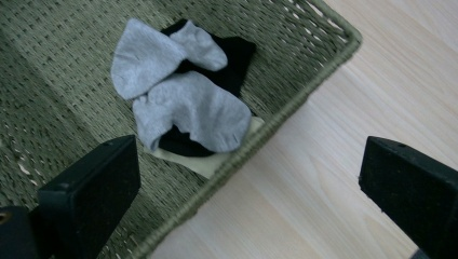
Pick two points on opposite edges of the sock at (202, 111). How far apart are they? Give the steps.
True span ≈ 11.7 cm
Opposite edges: (133, 110), (249, 112)
Span in pixels = √((249 − 133)² + (112 − 110)²) = 116 px
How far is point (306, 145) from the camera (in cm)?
26.9
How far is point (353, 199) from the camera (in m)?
0.256
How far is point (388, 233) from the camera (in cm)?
24.9
